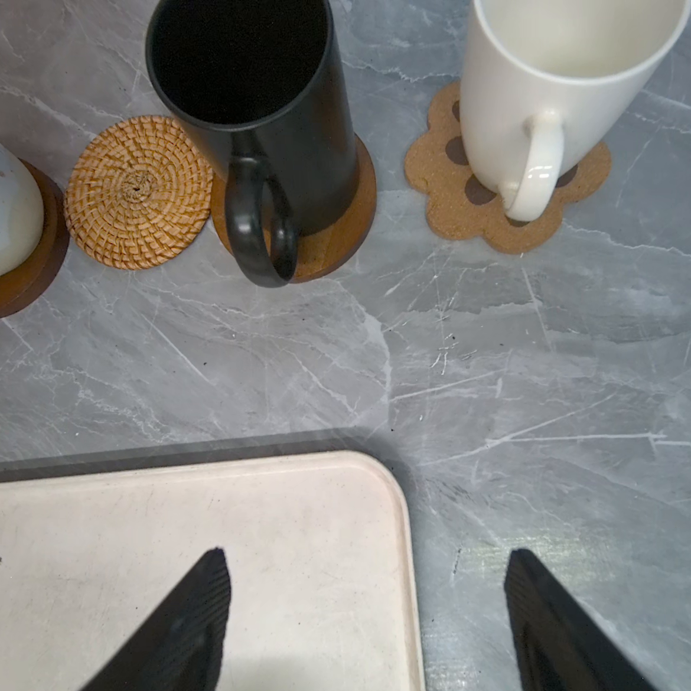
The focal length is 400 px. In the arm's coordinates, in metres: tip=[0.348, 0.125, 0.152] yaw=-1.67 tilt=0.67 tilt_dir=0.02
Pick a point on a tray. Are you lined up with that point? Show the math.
Tray: pixel (390, 491)
Going straight down, the gripper lands at: (399, 494)
Error right in the image ~ -0.005 m
Error up in the image ~ 0.000 m
Image right, in the arm's axes = (cos(yaw), sin(yaw)) = (cos(-1.67), sin(-1.67)) = (-0.099, -0.995)
Image up, in the arm's axes = (-sin(yaw), cos(yaw)) = (0.995, -0.099)
Move = error right * image right + error up * image up = -0.005 * (-0.099, -0.995) + 0.000 * (0.995, -0.099) = (0.000, 0.005) m
New position = tip + move = (0.348, 0.125) + (0.000, 0.005) = (0.348, 0.130) m
Distance to move = sqrt(0.000**2 + 0.005**2) = 0.005 m
Lined up (within 0.02 m)? 0.005 < 0.02, so yes
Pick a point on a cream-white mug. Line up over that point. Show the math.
Cream-white mug: pixel (557, 91)
Going straight down, the gripper lands at: (399, 494)
Error right in the image ~ 0.065 m
Error up in the image ~ 0.152 m
Image right, in the arm's axes = (cos(yaw), sin(yaw)) = (cos(-1.67), sin(-1.67)) = (-0.099, -0.995)
Image up, in the arm's axes = (-sin(yaw), cos(yaw)) = (0.995, -0.099)
Move = error right * image right + error up * image up = 0.065 * (-0.099, -0.995) + 0.152 * (0.995, -0.099) = (0.145, -0.080) m
New position = tip + move = (0.348, 0.125) + (0.145, -0.080) = (0.493, 0.045) m
Distance to move = sqrt(0.145**2 + (-0.080)**2) = 0.166 m
Lined up before the move (within 0.02 m)? 0.166 >= 0.02, so no
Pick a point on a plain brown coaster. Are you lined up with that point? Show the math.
Plain brown coaster: pixel (348, 227)
Going straight down, the gripper lands at: (399, 494)
Error right in the image ~ -0.032 m
Error up in the image ~ 0.150 m
Image right, in the arm's axes = (cos(yaw), sin(yaw)) = (cos(-1.67), sin(-1.67)) = (-0.099, -0.995)
Image up, in the arm's axes = (-sin(yaw), cos(yaw)) = (0.995, -0.099)
Move = error right * image right + error up * image up = -0.032 * (-0.099, -0.995) + 0.150 * (0.995, -0.099) = (0.152, 0.017) m
New position = tip + move = (0.348, 0.125) + (0.152, 0.017) = (0.500, 0.142) m
Distance to move = sqrt(0.152**2 + 0.017**2) = 0.153 m
Lined up (within 0.02 m)? 0.153 >= 0.02, so no
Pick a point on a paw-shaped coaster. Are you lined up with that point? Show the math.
Paw-shaped coaster: pixel (446, 178)
Going straight down, the gripper lands at: (399, 494)
Error right in the image ~ 0.030 m
Error up in the image ~ 0.181 m
Image right, in the arm's axes = (cos(yaw), sin(yaw)) = (cos(-1.67), sin(-1.67)) = (-0.099, -0.995)
Image up, in the arm's axes = (-sin(yaw), cos(yaw)) = (0.995, -0.099)
Move = error right * image right + error up * image up = 0.030 * (-0.099, -0.995) + 0.181 * (0.995, -0.099) = (0.177, -0.048) m
New position = tip + move = (0.348, 0.125) + (0.177, -0.048) = (0.525, 0.077) m
Distance to move = sqrt(0.177**2 + (-0.048)**2) = 0.183 m
Lined up (within 0.02 m)? 0.183 >= 0.02, so no
